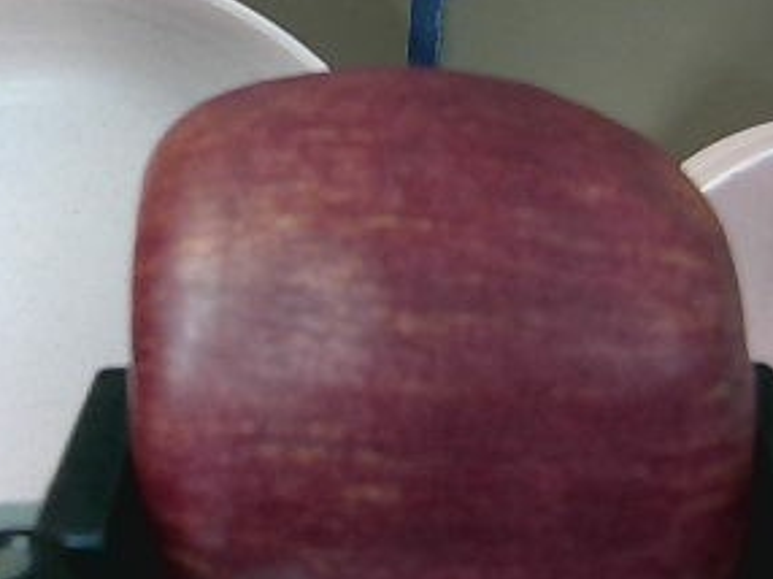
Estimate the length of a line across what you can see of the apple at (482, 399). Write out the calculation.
True span: about 6.5 cm
Endpoints: (131, 399), (752, 399)
Span in pixels = 752 - 131 = 621 px
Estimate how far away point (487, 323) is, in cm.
12.1
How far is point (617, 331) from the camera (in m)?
0.124
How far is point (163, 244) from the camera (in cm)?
13.2
